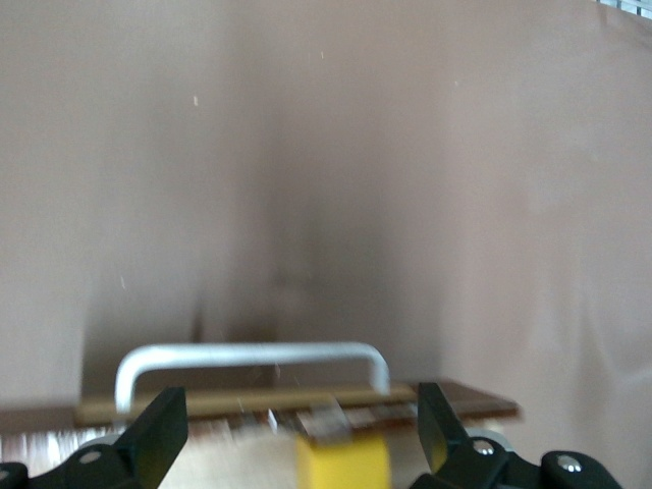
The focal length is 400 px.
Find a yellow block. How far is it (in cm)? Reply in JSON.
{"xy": [342, 463], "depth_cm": 24.1}
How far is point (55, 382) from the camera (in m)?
0.342
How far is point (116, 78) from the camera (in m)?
0.370
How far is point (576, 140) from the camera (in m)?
0.531
